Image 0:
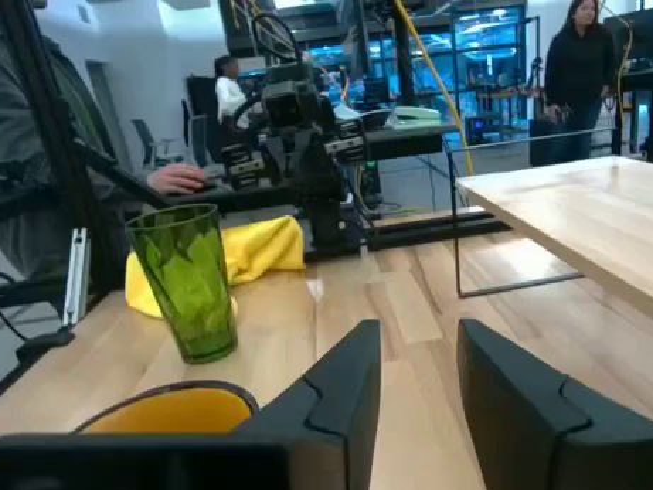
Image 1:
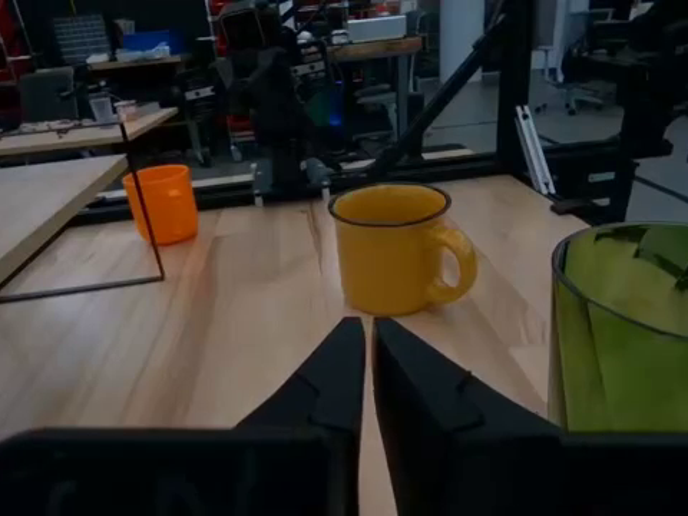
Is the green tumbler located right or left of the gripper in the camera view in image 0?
Left.
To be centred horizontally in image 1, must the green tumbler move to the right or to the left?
Left.
